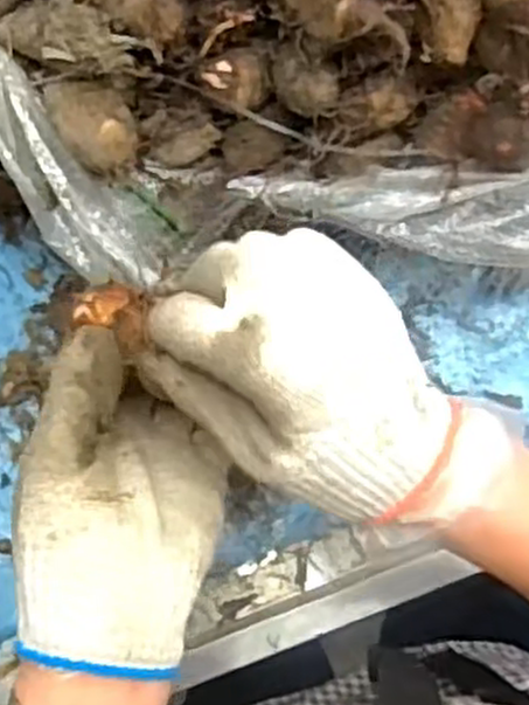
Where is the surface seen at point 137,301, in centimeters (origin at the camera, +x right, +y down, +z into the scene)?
(-5.1, -2.0, 36.1)

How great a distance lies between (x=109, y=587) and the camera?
1.087 feet

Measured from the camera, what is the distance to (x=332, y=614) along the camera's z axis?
51.4 cm

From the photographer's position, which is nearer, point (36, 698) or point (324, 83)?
point (36, 698)

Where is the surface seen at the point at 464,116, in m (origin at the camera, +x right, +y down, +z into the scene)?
(0.107, -0.126, 0.493)

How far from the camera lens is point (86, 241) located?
480mm

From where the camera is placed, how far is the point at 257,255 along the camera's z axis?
0.35 meters

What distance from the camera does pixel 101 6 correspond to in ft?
1.44

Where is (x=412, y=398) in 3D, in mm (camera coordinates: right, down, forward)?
(59, 18, 356)

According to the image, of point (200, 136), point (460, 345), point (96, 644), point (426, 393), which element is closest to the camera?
point (96, 644)

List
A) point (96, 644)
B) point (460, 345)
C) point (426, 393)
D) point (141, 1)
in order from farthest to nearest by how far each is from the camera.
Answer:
point (460, 345) → point (141, 1) → point (426, 393) → point (96, 644)

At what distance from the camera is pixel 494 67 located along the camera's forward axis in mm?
473

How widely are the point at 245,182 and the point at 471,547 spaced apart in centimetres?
24.6

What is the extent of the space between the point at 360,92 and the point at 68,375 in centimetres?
23.1

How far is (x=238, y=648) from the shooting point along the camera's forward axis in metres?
0.51

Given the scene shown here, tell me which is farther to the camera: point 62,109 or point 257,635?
point 257,635

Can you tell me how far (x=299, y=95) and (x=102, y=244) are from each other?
127 mm

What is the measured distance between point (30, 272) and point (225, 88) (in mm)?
185

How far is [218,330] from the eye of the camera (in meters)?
0.33

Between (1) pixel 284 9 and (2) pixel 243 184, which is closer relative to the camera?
(1) pixel 284 9

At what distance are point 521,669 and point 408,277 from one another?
0.29 m

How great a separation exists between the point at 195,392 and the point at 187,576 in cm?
7.4

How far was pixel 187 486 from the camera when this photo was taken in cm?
38.7
